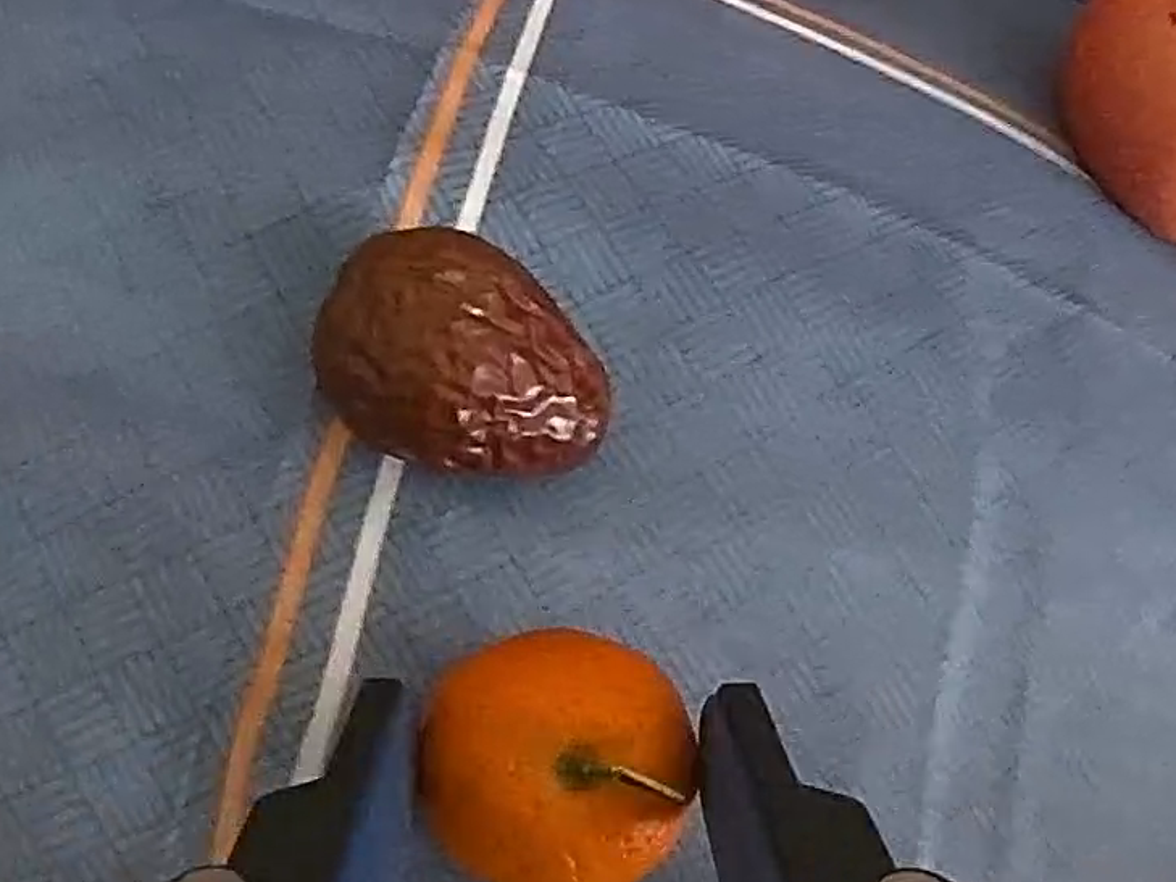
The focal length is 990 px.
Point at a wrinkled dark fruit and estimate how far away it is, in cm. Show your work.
Position in the image: (446, 353)
Edge pixels: (319, 309), (610, 401)
Size in the image = √((610 − 319)² + (401 − 309)²) = 305 px
True size ≈ 4.3 cm
Distance from the camera = focal length × true size / size in the image = 990 × 4.3 / 305 = 14.0 cm
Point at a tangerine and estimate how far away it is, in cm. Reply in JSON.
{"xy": [562, 755], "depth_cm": 11.0}
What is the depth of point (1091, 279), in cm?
20.0
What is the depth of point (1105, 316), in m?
0.197
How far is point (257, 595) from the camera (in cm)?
13.5
